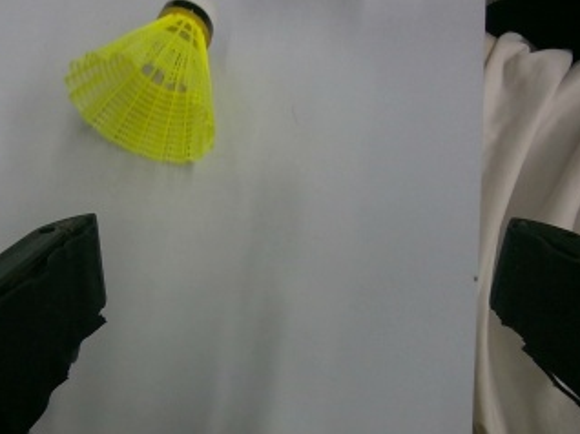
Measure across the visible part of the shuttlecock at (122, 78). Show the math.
Physical span ≈ 6.1 cm
Endpoints: (64, 78), (210, 80)
Span in the image = √((210 − 64)² + (80 − 78)²) = 146 px
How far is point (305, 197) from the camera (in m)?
0.203
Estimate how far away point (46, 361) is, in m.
0.070
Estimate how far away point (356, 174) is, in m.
0.209
